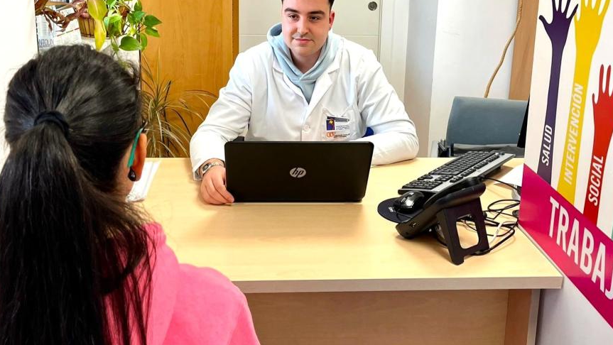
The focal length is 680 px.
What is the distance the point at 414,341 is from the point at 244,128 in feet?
3.89

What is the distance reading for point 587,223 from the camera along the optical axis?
1.31m

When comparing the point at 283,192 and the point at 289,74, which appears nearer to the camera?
the point at 283,192

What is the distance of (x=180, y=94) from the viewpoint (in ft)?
10.7

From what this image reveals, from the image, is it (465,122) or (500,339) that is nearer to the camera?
(500,339)

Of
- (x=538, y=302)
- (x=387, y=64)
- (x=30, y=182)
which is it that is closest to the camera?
(x=30, y=182)

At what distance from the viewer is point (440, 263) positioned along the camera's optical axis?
151 centimetres

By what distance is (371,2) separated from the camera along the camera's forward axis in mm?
4493

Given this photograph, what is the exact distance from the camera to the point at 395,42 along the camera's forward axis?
179 inches

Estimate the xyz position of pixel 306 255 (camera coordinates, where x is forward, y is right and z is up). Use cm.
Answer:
(153, 0, -19)

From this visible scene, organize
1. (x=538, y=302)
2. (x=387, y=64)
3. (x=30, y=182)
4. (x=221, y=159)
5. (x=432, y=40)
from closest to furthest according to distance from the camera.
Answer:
(x=30, y=182)
(x=538, y=302)
(x=221, y=159)
(x=432, y=40)
(x=387, y=64)

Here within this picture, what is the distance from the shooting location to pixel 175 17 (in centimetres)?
316

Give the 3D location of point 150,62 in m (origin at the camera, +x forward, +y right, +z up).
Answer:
(3.21, -0.74, 0.52)

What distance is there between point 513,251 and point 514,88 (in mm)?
2361

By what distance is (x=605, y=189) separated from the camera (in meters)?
1.24

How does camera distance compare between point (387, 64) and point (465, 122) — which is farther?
point (387, 64)

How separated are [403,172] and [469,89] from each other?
1.91 metres

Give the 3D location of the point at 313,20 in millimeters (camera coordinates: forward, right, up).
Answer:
(2455, 26, 553)

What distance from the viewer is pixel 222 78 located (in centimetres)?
325

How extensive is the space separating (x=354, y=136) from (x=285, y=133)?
0.27 m

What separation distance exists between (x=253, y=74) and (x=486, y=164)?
3.07ft

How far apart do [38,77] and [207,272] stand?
0.39 metres

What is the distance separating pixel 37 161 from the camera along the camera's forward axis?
757 mm
